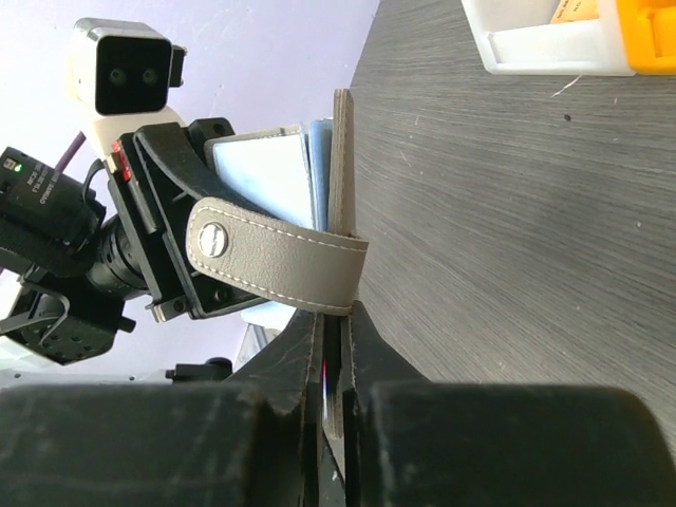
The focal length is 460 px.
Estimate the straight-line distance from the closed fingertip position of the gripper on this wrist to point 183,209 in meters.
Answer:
0.115

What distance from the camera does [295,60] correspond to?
70.0 centimetres

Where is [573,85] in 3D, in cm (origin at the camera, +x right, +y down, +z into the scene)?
(15.0, -10.8, 28.8)

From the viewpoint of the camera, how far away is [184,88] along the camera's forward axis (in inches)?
26.34

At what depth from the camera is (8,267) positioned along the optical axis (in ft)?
0.913

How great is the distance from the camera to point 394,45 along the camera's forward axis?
0.558 m

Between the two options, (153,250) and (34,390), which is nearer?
(34,390)

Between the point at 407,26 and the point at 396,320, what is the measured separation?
0.354 metres

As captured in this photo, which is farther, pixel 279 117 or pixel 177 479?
pixel 279 117

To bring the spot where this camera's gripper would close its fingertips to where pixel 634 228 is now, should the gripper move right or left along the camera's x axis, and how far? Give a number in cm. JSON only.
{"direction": "right", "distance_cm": 15.2}

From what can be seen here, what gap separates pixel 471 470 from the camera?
0.100ft

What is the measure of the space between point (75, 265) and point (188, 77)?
0.469m

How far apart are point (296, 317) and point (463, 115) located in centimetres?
32.7

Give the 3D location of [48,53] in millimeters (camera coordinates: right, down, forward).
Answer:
(-387, -267, 610)

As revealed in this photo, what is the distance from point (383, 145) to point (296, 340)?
1.464 ft

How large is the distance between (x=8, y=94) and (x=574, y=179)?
2.285ft

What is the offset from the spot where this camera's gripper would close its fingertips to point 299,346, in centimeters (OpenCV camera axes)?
(-0.7, 0.3, -5.2)

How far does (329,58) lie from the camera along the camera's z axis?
0.713 meters

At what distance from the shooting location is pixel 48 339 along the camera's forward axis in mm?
318

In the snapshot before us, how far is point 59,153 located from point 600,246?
0.690 meters

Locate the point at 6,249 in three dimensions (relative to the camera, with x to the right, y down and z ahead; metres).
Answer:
(-0.185, -0.002, 0.255)

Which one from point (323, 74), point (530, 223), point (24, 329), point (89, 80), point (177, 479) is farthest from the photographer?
point (323, 74)

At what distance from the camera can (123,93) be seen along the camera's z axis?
0.239 m

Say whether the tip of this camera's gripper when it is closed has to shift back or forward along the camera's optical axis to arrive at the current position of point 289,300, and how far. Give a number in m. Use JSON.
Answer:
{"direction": "back", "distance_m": 0.031}

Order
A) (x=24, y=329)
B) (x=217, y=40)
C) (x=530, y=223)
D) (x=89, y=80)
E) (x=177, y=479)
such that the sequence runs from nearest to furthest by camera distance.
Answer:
1. (x=177, y=479)
2. (x=89, y=80)
3. (x=530, y=223)
4. (x=24, y=329)
5. (x=217, y=40)

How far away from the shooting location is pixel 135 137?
22.1 centimetres
